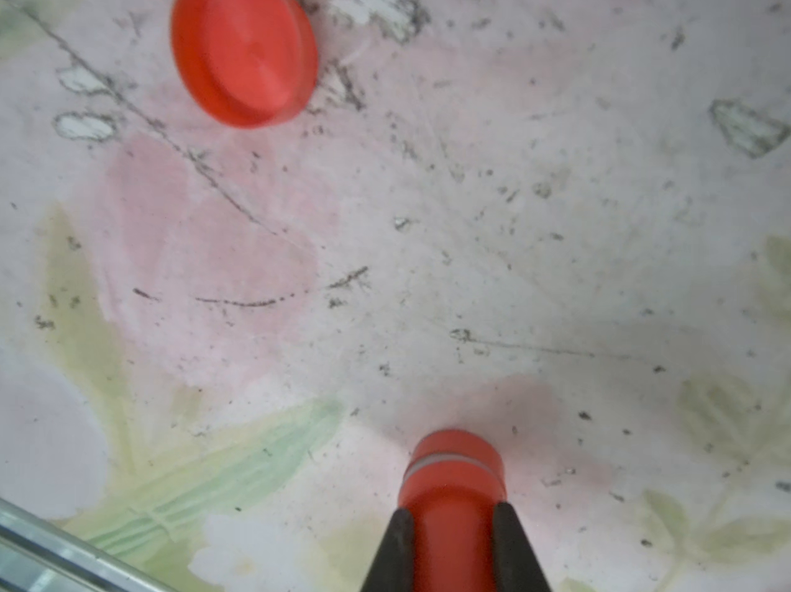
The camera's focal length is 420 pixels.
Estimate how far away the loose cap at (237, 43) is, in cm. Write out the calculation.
Actual size ≈ 2.7 cm
Edges: (173, 56), (312, 29)
Size in pixels = √((312 − 173)² + (56 − 29)²) = 142 px
Distance from the camera = focal length × actual size ÷ size in pixels = 420 × 2.7 ÷ 142 = 8.0 cm
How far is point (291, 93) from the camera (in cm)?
8.2
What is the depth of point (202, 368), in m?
0.115
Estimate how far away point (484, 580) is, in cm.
7.2
